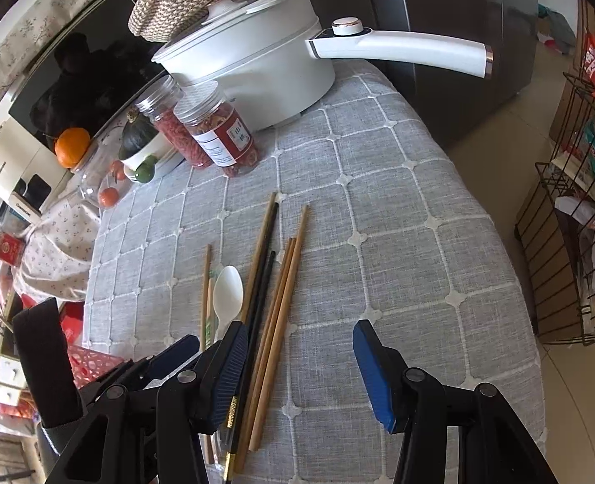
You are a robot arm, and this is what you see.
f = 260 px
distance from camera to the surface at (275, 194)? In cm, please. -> 28 cm
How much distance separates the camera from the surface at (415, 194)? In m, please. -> 0.22 m
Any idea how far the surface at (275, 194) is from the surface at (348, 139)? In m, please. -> 0.11 m
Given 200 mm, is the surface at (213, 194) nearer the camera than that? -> no
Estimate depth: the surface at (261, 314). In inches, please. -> 9 in
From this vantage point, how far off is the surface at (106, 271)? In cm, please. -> 35 cm
